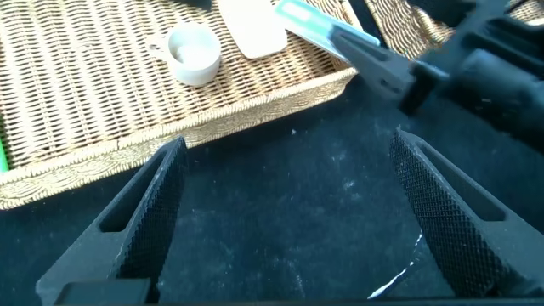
Operator: How much jaw opening does the beige cup require? Answer in centimetres. Number only.
Robot: 5.5
Operator: Depth reading at the beige cup? Answer in centimetres. Number only.
Robot: 29.3
